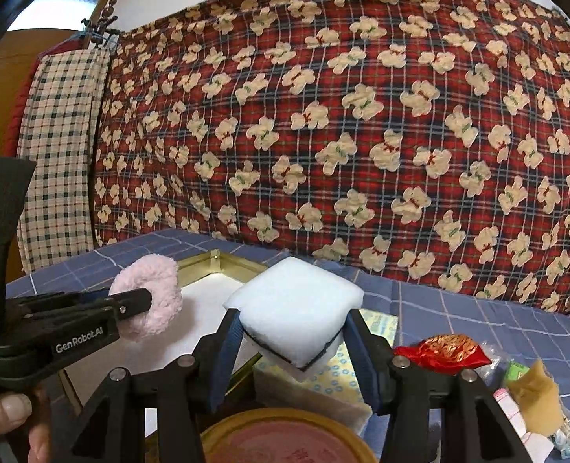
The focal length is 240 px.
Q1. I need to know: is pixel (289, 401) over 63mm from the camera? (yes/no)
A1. Yes

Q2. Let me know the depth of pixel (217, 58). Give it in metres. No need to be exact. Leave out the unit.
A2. 0.50

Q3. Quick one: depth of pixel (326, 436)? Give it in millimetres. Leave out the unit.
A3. 95

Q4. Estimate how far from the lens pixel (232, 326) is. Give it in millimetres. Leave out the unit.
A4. 102

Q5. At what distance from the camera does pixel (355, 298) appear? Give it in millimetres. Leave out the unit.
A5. 113

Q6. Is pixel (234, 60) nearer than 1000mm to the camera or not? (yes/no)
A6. Yes

